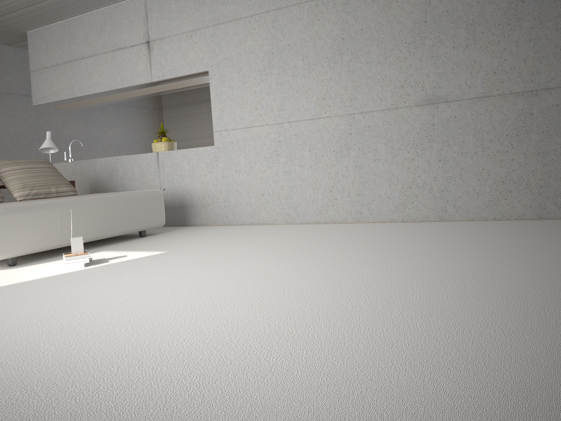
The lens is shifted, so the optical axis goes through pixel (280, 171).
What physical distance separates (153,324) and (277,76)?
3.97 meters

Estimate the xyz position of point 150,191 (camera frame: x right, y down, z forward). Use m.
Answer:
(-1.50, 0.23, 5.61)

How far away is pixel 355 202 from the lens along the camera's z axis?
5279mm

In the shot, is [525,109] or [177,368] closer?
[177,368]

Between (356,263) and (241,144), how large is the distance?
122 inches

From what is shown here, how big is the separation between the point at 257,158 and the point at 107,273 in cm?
269

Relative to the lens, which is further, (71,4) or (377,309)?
(71,4)

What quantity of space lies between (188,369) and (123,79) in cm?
583

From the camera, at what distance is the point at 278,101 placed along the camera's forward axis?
5.67 meters

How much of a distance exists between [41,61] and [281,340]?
725 cm

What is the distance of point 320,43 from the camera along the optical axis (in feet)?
17.7

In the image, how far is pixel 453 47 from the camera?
4.75m

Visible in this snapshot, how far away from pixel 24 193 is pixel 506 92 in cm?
517

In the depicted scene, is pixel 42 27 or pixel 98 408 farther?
pixel 42 27

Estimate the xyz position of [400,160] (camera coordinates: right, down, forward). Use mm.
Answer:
(1249, -118, 5030)

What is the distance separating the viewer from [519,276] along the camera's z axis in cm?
251

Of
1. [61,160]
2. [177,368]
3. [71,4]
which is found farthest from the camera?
[61,160]

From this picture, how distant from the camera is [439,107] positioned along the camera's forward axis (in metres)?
4.83

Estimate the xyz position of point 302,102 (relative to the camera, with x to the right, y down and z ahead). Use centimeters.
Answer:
(25, -79, 552)

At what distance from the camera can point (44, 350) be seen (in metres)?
1.93

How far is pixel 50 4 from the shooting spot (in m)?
6.63

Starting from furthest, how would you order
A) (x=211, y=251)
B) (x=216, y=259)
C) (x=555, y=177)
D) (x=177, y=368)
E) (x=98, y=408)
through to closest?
1. (x=555, y=177)
2. (x=211, y=251)
3. (x=216, y=259)
4. (x=177, y=368)
5. (x=98, y=408)

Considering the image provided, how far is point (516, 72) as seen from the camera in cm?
449
